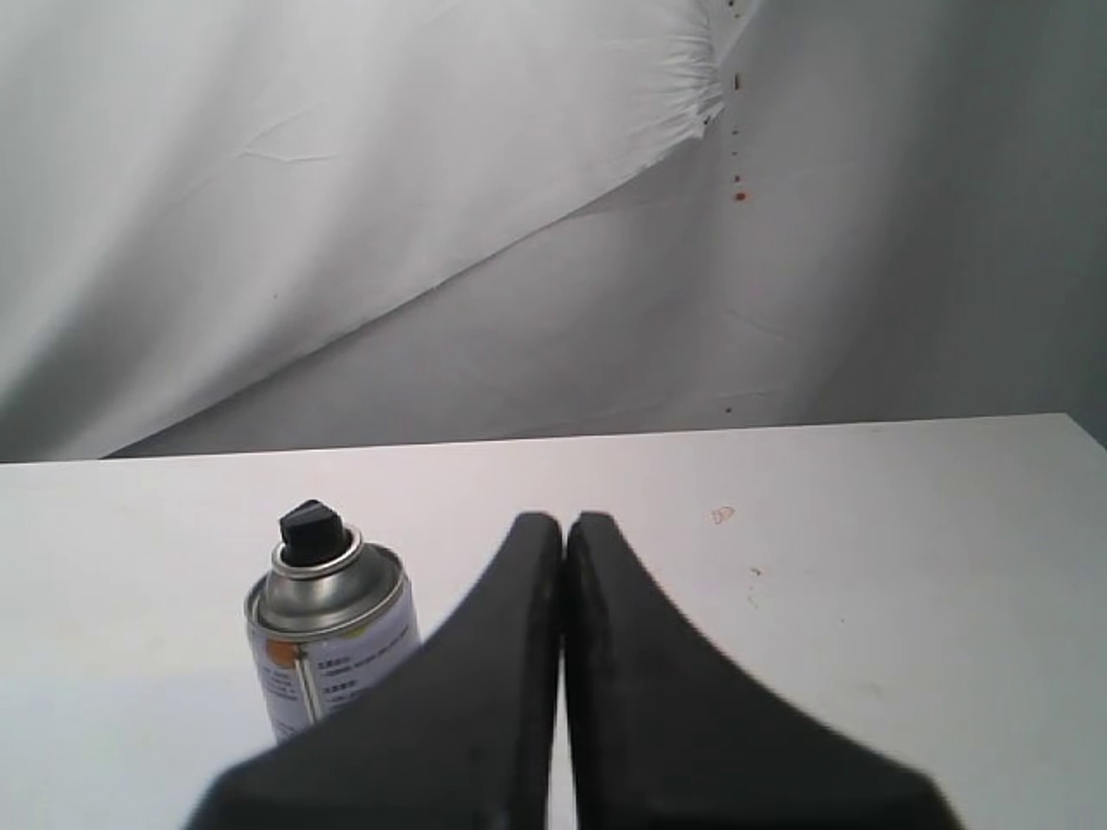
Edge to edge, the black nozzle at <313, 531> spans 2.2 centimetres.
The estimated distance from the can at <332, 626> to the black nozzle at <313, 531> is 3.4 centimetres.
